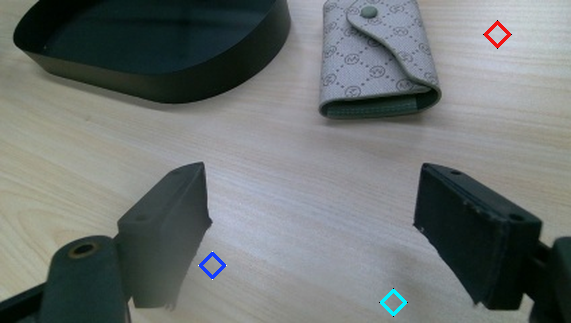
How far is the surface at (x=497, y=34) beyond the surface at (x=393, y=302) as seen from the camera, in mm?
64 millimeters
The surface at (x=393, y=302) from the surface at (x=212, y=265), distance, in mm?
86 millimeters
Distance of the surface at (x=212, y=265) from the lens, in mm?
147 millimeters
